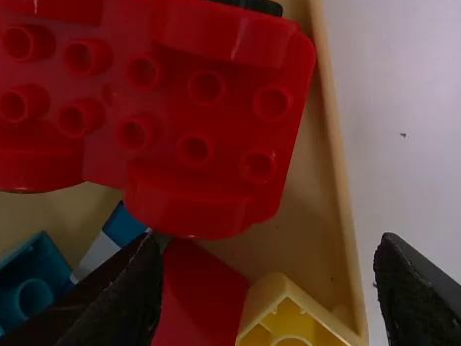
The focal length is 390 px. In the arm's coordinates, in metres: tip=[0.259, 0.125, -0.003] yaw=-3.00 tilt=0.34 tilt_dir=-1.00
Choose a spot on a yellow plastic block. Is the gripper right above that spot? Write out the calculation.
Yellow plastic block: at (281, 319)
Spot straight below the gripper: (277, 213)
Offset right in the image: about 0.003 m
Offset up in the image: about -0.025 m
Image right, in the arm's axes = (cos(yaw), sin(yaw)) = (cos(-3.00), sin(-3.00)) = (-0.990, -0.141)
Image up, in the arm's axes = (-sin(yaw), cos(yaw)) = (0.141, -0.990)
Move = offset right * image right + offset up * image up = 0.003 * (-0.990, -0.141) + (-0.025) * (0.141, -0.990) = (-0.006, 0.024) m
New position = tip + move = (0.259, 0.125) + (-0.006, 0.024) = (0.253, 0.149) m
Distance to move = sqrt((-0.006)^2 + 0.024^2) = 0.025 m
Lined up (within 0.02 m)? 0.025 >= 0.02, so no
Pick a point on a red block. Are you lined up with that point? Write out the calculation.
Red block: at (168, 98)
Spot straight below the gripper: (277, 213)
Offset right in the image: about -0.025 m
Offset up in the image: about 0.039 m
Image right, in the arm's axes = (cos(yaw), sin(yaw)) = (cos(-3.00), sin(-3.00)) = (-0.990, -0.141)
Image up, in the arm's axes = (-sin(yaw), cos(yaw)) = (0.141, -0.990)
Move = offset right * image right + offset up * image up = -0.025 * (-0.990, -0.141) + 0.039 * (0.141, -0.990) = (0.030, -0.035) m
New position = tip + move = (0.259, 0.125) + (0.030, -0.035) = (0.289, 0.090) m
Distance to move = sqrt(0.030^2 + (-0.035)^2) = 0.046 m
Lined up (within 0.02 m)? 0.046 >= 0.02, so no
